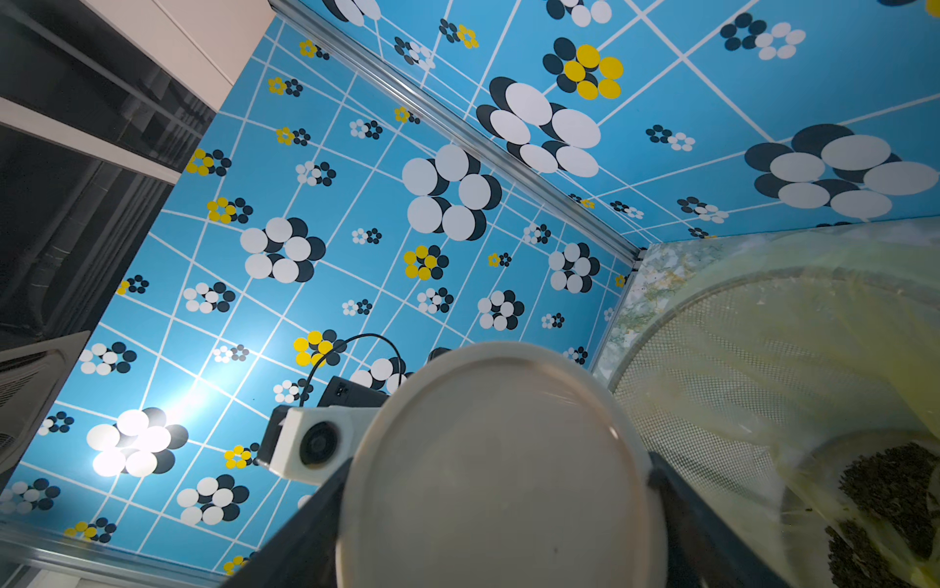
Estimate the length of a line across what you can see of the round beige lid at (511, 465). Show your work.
Real size ≈ 7.4 cm
Opposite edges: (352, 465), (650, 465)
Size in pixels = 650 - 352 = 298 px
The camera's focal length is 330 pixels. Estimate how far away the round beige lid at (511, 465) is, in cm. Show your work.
Depth = focal length × real size / size in pixels = 330 × 7.4 / 298 = 8.2 cm
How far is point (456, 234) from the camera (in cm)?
78.6
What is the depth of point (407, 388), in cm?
8.7
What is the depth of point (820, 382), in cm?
31.4
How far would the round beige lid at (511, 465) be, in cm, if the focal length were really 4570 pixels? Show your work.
Depth = focal length × real size / size in pixels = 4570 × 7.4 / 298 = 113.5 cm
